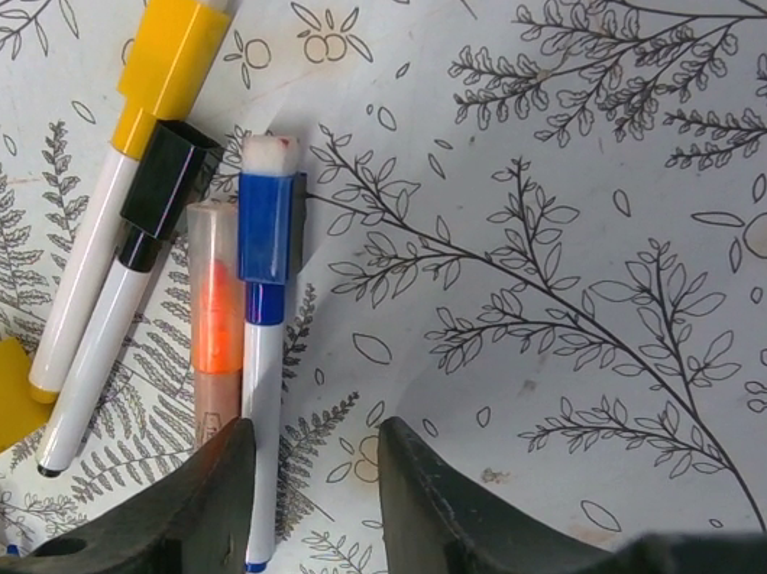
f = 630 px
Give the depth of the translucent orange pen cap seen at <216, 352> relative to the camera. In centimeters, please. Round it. 14 centimeters.
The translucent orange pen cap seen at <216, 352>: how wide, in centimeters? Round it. 1 centimeter.
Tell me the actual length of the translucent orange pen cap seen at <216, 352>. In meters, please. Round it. 0.04 meters.
